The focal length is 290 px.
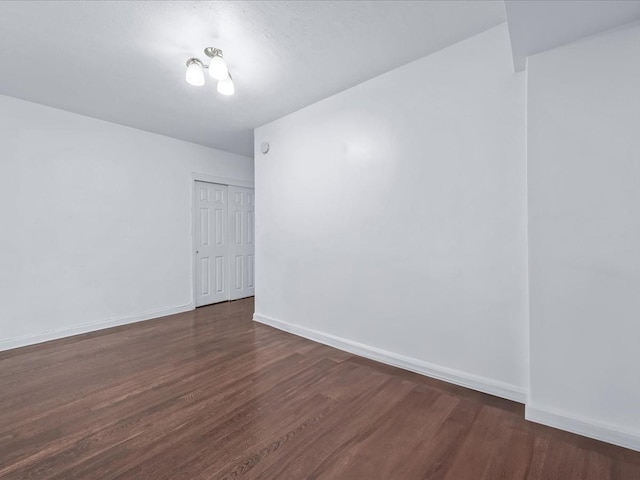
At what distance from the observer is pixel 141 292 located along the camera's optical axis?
156 inches

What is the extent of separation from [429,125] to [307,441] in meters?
2.38

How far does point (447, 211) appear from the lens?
88.4 inches

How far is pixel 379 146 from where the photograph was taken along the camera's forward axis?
261 centimetres

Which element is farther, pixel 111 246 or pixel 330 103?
pixel 111 246

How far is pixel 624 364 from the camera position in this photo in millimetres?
1554

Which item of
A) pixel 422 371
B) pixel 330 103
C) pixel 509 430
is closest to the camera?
pixel 509 430

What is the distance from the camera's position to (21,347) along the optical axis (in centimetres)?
302

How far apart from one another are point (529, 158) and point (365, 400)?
1.93 meters

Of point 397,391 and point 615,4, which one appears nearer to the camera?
point 615,4

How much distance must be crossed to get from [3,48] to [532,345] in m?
4.30

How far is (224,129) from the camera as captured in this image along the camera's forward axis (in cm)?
390

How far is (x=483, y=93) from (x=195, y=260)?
4235mm

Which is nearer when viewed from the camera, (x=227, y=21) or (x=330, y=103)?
(x=227, y=21)

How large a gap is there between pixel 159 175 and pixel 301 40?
9.86 ft

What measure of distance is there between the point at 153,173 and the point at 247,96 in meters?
2.02

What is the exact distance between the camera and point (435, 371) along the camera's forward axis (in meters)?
2.31

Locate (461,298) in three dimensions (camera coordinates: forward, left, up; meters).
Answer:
(2.18, -1.08, -0.45)

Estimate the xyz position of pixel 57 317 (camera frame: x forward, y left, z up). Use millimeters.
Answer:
(3281, 3004, -887)

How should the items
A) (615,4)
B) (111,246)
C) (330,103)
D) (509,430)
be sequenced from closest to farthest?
(615,4) < (509,430) < (330,103) < (111,246)

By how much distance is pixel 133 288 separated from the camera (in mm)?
3881

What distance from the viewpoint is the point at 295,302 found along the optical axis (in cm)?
342

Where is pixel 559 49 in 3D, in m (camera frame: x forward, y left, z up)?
(1.71, -1.43, 1.13)
